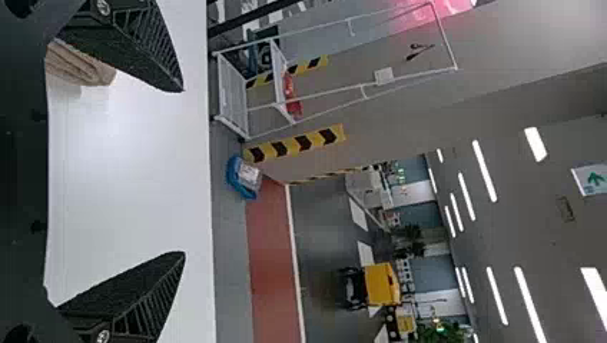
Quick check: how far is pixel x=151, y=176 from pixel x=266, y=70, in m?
about 2.39m
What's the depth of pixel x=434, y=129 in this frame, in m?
about 2.31m
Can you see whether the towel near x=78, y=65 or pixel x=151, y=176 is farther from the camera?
pixel x=151, y=176
